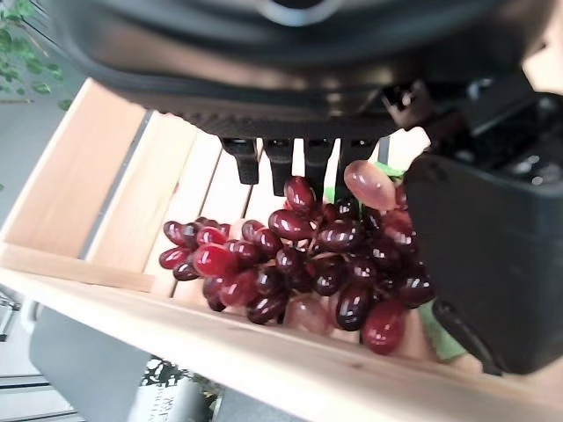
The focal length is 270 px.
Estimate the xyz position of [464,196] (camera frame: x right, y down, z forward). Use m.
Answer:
(0.042, -0.006, 0.066)

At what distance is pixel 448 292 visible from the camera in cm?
8.9

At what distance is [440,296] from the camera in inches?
3.65

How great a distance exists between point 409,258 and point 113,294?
159 millimetres

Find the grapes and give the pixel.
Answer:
[290,265]

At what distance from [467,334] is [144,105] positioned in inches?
4.63

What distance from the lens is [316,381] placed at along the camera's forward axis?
0.191ft

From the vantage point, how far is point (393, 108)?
63 millimetres

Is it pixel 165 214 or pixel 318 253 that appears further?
pixel 165 214

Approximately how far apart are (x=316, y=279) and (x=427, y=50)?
0.134m

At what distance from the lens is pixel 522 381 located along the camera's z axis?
13.0 cm

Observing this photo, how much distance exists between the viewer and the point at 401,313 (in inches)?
5.43

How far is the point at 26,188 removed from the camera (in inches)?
7.73

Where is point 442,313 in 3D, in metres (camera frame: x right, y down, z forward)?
(0.052, 0.033, 0.093)

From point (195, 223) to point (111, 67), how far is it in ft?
0.583

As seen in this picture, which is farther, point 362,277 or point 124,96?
point 362,277

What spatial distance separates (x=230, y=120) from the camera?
79 millimetres

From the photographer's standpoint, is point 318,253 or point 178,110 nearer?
point 178,110
